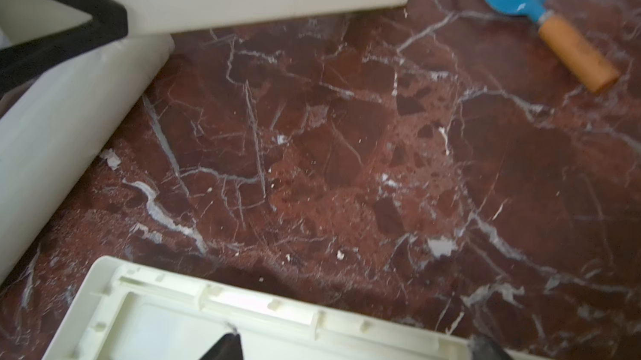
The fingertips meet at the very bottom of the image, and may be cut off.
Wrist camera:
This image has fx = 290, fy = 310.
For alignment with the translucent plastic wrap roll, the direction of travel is left.
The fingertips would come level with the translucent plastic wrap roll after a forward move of fifteen centimetres.
